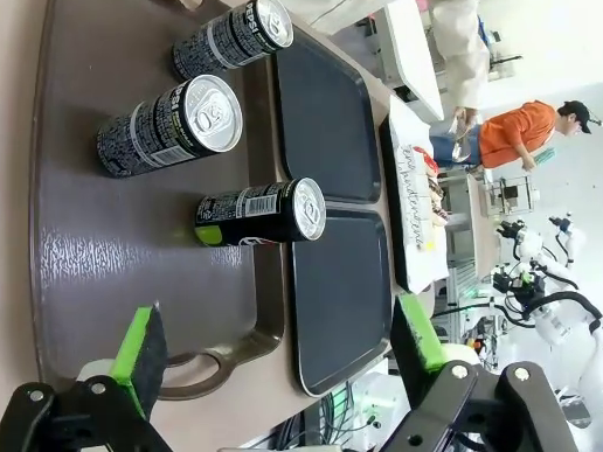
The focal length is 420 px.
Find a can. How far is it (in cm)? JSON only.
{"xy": [193, 122], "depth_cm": 25.5}
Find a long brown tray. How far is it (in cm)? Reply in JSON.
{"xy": [115, 250], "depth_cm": 32.8}
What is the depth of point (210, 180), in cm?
43.1
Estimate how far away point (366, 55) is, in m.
3.020
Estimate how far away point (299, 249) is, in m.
0.547
